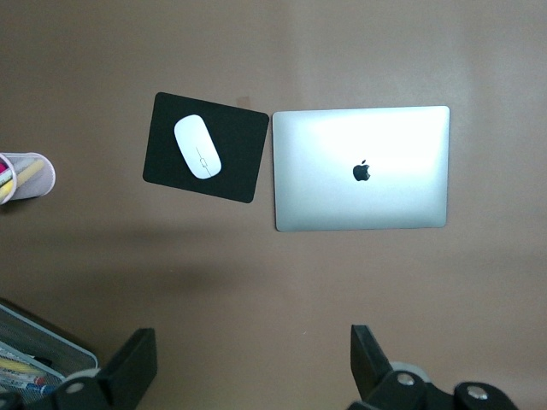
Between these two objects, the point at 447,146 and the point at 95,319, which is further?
the point at 95,319

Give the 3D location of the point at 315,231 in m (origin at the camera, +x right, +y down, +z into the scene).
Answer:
(0.072, 0.041, 0.603)

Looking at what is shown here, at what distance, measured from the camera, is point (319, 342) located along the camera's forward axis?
0.63m

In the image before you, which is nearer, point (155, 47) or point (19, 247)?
point (155, 47)

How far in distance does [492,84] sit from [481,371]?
52.7cm

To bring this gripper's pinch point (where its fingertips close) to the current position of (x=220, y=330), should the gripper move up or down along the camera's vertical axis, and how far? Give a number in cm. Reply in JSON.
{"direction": "down", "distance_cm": 17.2}

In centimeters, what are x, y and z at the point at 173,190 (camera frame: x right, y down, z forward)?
(-18.8, -3.4, 60.5)

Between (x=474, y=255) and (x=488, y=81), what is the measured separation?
30.4 cm

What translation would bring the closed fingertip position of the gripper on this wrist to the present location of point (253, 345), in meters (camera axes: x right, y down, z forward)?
(-0.034, 0.202, 0.474)

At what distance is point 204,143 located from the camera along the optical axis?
0.57 meters

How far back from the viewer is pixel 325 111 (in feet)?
1.87

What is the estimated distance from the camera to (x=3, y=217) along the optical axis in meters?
0.63

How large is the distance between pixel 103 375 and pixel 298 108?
526 millimetres

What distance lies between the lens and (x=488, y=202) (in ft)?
1.91

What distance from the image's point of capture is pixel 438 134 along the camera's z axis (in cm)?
56.6

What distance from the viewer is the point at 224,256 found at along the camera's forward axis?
2.025ft

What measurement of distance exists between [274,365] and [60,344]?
0.41 metres

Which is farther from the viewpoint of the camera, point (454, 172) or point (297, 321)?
point (297, 321)

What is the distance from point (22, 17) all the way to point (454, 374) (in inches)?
40.12

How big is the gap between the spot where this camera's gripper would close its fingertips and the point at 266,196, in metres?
0.44

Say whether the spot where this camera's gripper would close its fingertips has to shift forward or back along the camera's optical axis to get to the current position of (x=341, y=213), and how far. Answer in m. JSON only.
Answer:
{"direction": "forward", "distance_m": 0.428}

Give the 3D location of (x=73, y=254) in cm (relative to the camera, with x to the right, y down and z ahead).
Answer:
(-39.0, 8.9, 63.0)

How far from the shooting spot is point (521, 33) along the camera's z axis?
1.784ft

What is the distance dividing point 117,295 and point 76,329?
114mm

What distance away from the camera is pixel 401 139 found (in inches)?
22.46
